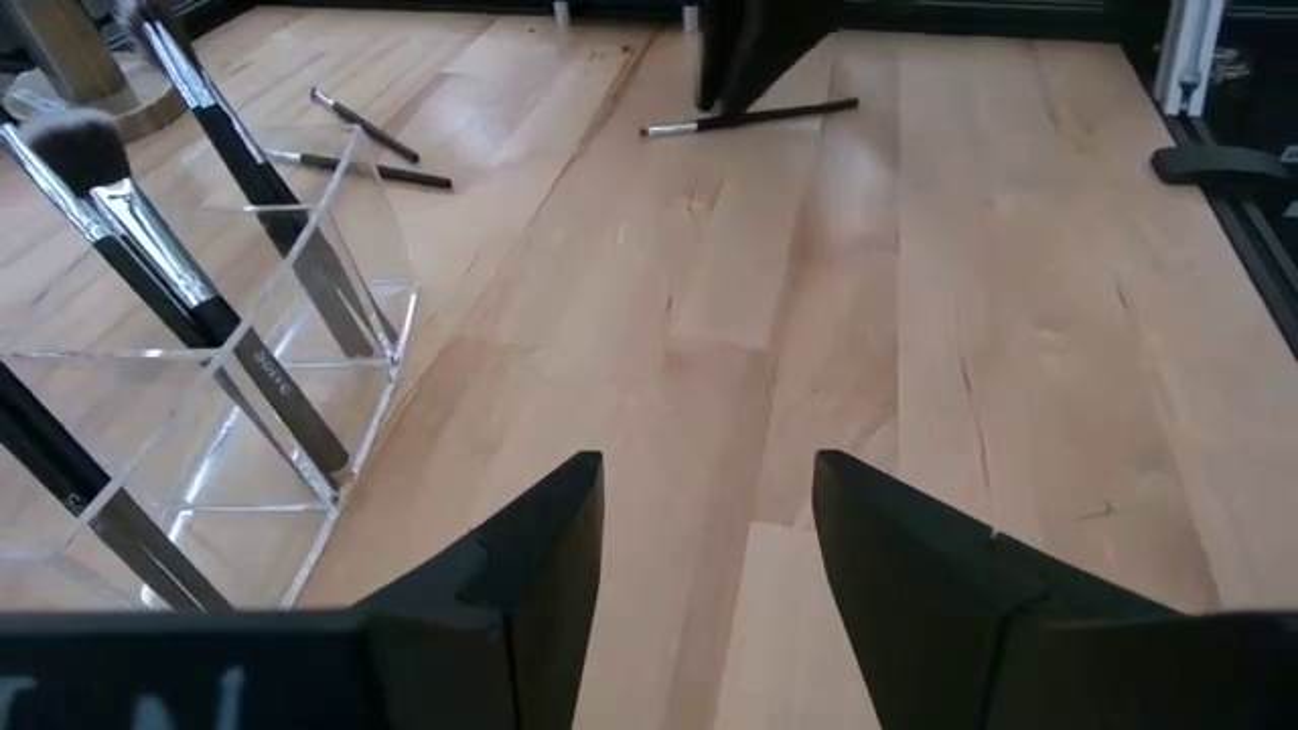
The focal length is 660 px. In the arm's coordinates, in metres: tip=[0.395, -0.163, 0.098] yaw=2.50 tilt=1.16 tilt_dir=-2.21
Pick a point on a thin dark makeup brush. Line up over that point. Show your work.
Thin dark makeup brush: pixel (106, 240)
Where the gripper would land: (692, 707)
Offset right in the image ≈ -0.182 m
Offset up in the image ≈ 0.109 m
Image right, in the arm's axes = (cos(yaw), sin(yaw)) = (cos(2.50), sin(2.50)) = (-0.801, 0.598)
Image up, in the arm's axes = (-sin(yaw), cos(yaw)) = (-0.598, -0.801)
Move = offset right × image right + offset up × image up = -0.182 × (-0.801, 0.598) + 0.109 × (-0.598, -0.801) = (0.081, -0.196) m
New position = tip + move = (0.395, -0.163) + (0.081, -0.196) = (0.476, -0.359) m
Length of the move = √(0.081² + (-0.196)²) = 0.212 m
Lined up already (within 0.02 m)? 0.212 ≥ 0.02, so no
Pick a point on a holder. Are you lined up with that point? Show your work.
Holder: pixel (250, 467)
Where the gripper would land: (692, 707)
Offset right in the image ≈ -0.159 m
Offset up in the image ≈ 0.083 m
Image right, in the arm's axes = (cos(yaw), sin(yaw)) = (cos(2.50), sin(2.50)) = (-0.801, 0.598)
Image up, in the arm's axes = (-sin(yaw), cos(yaw)) = (-0.598, -0.801)
Move = offset right × image right + offset up × image up = -0.159 × (-0.801, 0.598) + 0.083 × (-0.598, -0.801) = (0.078, -0.162) m
New position = tip + move = (0.395, -0.163) + (0.078, -0.162) = (0.473, -0.325) m
Length of the move = √(0.078² + (-0.162)²) = 0.180 m
Lined up (within 0.02 m)? 0.180 ≥ 0.02, so no
